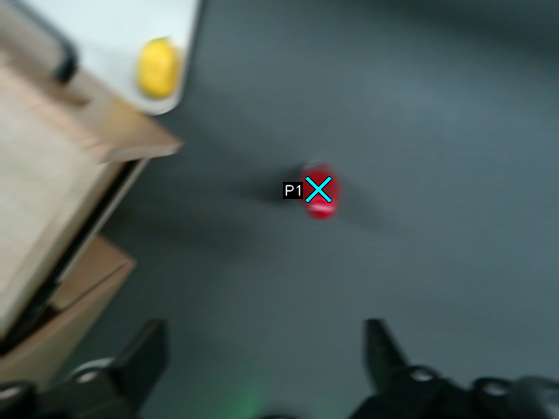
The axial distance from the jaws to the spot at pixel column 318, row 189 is 23.5 centimeters.
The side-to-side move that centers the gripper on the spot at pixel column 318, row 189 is 4.8 centimeters right.
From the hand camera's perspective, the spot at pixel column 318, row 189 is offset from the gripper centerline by 4.6 centimeters up.
